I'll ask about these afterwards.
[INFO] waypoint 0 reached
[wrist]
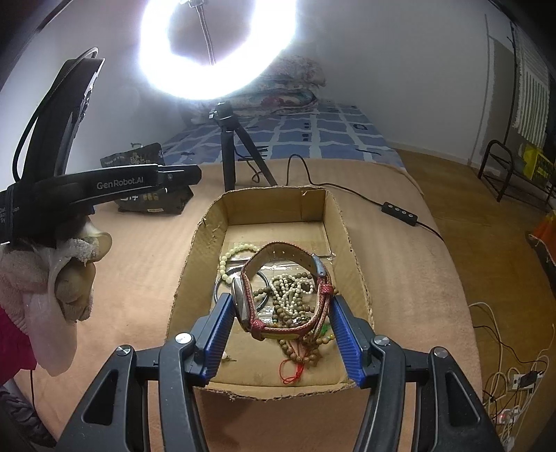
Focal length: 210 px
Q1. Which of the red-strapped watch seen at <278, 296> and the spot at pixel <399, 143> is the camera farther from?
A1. the spot at pixel <399, 143>

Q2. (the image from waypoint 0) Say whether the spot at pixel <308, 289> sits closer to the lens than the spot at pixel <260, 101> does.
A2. yes

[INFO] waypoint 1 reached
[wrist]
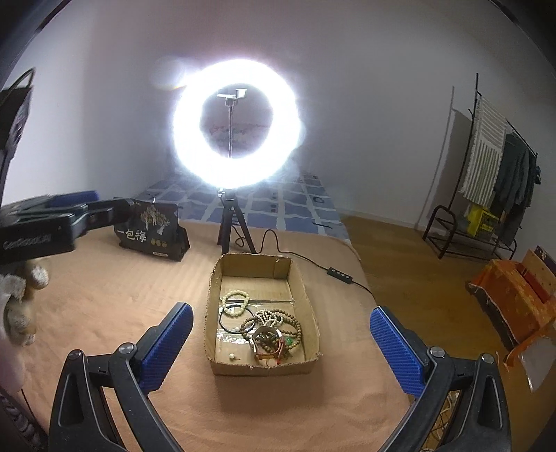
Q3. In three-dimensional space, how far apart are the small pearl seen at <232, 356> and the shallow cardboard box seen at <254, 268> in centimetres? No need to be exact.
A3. ~22 cm

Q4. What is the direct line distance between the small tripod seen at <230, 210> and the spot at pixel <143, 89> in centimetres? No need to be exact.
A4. ~87 cm

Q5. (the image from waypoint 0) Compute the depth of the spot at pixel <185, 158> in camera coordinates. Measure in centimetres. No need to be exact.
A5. ~63 cm

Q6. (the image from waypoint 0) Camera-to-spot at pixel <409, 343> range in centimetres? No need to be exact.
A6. ~19 cm

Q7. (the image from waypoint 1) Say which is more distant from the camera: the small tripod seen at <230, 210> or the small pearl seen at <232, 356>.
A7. the small tripod

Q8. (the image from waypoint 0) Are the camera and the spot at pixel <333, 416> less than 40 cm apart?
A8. yes

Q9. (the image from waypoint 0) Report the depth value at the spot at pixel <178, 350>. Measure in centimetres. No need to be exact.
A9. ~6 cm

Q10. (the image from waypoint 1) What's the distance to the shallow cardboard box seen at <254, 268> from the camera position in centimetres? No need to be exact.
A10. ~49 cm

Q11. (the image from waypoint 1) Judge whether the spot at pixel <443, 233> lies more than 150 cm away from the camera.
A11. yes

